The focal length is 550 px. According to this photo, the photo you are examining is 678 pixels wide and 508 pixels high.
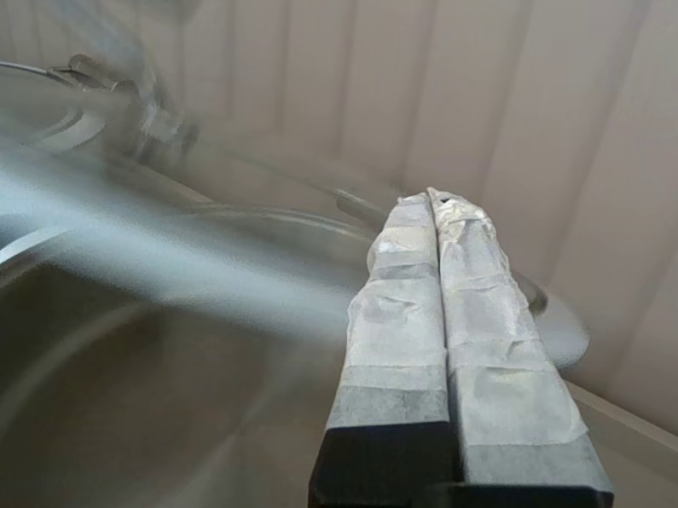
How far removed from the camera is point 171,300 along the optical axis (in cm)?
44.7

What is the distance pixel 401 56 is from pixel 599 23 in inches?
6.17

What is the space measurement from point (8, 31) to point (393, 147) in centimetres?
69.7

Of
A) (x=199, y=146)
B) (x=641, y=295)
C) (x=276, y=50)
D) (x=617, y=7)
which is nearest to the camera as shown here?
(x=617, y=7)

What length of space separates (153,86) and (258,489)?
0.50m

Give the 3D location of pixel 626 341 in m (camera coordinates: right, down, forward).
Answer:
(0.220, 0.067, 0.403)

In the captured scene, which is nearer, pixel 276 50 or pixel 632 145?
pixel 632 145

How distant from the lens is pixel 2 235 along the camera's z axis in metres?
0.46

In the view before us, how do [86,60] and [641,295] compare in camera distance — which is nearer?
[641,295]

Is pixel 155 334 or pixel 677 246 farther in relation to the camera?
pixel 155 334

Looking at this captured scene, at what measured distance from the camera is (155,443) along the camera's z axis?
37.7 cm

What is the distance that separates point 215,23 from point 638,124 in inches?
16.30

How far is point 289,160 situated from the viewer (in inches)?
22.40

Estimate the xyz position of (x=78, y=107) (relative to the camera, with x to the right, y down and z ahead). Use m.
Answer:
(-0.267, -0.151, 0.583)

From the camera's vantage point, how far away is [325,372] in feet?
1.40

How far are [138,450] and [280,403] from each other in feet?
0.31

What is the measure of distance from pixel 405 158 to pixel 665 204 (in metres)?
0.21

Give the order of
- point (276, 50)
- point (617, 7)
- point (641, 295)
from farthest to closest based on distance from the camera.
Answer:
1. point (276, 50)
2. point (641, 295)
3. point (617, 7)

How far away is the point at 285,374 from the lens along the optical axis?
0.42 meters

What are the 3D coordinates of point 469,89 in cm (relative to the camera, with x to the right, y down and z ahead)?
(10.0, -12.6, 40.9)

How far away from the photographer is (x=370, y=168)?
1.659ft

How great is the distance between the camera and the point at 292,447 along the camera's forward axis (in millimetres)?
377

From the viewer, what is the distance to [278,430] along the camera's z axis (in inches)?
15.26
